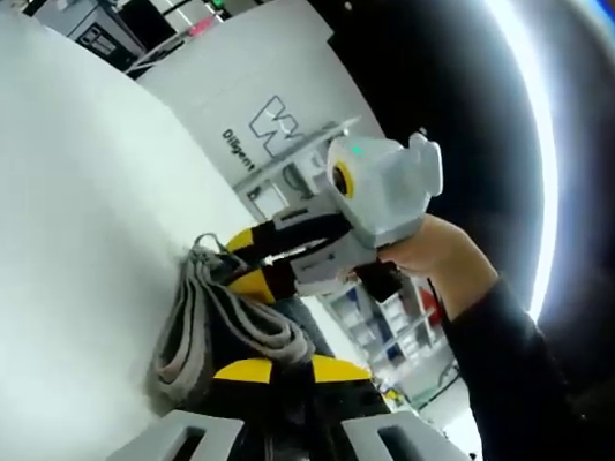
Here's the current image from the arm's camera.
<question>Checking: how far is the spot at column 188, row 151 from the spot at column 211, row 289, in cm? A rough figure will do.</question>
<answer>60</answer>
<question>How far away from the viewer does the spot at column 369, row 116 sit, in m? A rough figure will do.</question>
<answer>2.98</answer>
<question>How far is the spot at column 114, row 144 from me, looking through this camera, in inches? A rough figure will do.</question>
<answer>8</answer>
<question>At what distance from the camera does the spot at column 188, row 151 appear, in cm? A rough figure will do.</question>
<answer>61</answer>
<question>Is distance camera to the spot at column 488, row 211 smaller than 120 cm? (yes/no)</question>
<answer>no</answer>
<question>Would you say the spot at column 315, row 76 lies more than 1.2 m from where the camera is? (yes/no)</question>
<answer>yes</answer>
